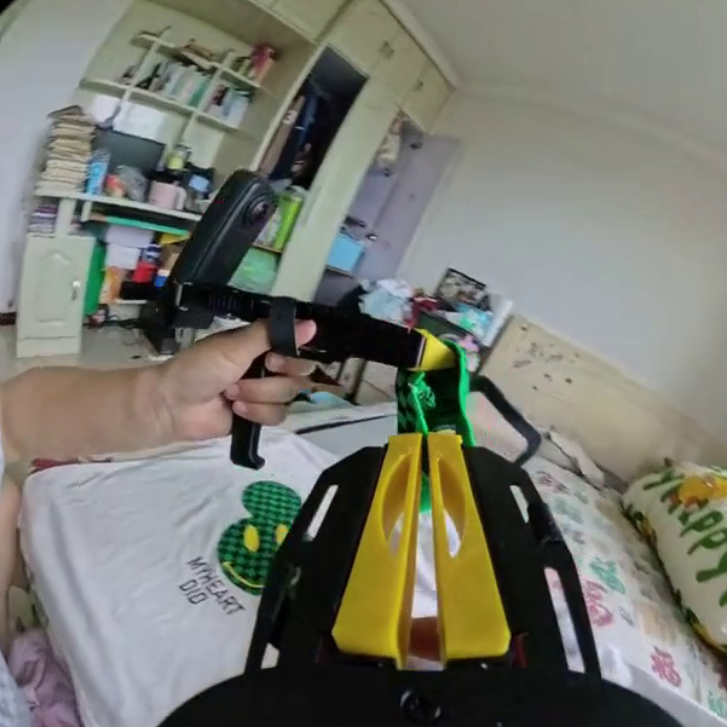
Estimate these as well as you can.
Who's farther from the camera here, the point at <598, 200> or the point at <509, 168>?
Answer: the point at <509, 168>
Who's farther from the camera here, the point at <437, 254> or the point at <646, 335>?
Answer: the point at <437, 254>
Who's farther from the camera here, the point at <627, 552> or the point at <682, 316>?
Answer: the point at <682, 316>
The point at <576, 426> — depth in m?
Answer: 1.89 meters
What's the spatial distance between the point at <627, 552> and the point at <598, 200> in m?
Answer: 2.33 meters
